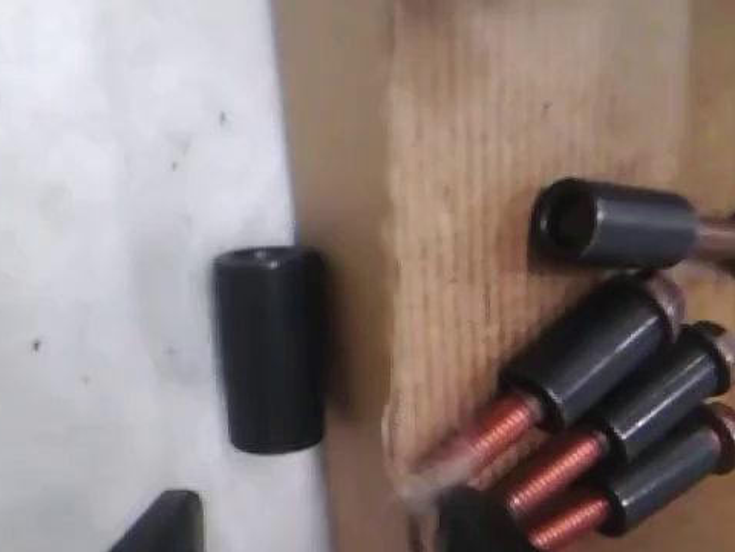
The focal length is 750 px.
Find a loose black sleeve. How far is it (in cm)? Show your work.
Location: (270, 348)
Edge pixels: (268, 248), (280, 453)
Size in the image = sqrt((280 - 268)^2 + (453 - 248)^2) = 205 px
Actual size: about 3.7 cm
Depth = focal length * actual size / size in the image = 750 * 3.7 / 205 = 13.5 cm
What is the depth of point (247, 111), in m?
0.131
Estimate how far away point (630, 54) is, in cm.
17.3
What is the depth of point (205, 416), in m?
0.140
